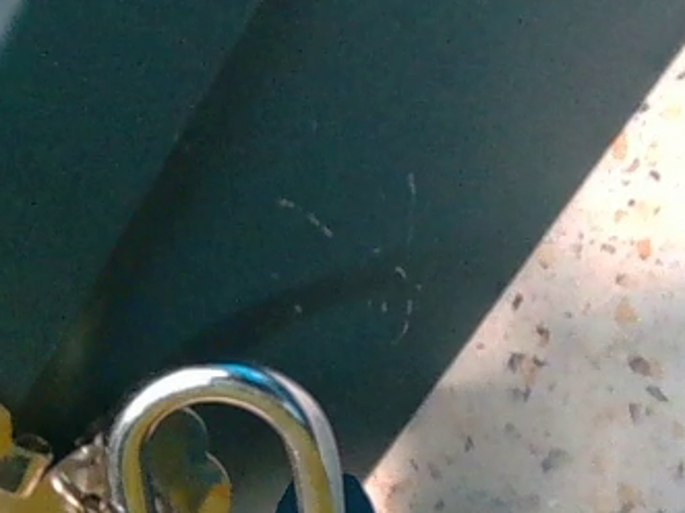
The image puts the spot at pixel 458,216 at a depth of 91 millimetres.
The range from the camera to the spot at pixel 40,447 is 66 millimetres.
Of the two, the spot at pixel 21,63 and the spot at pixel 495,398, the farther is the spot at pixel 495,398.
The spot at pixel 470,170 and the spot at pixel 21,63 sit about 50 millimetres from each other.
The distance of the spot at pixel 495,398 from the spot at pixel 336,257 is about 35 millimetres.
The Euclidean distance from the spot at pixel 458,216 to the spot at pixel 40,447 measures 50 millimetres.
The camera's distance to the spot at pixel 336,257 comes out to 81 millimetres.
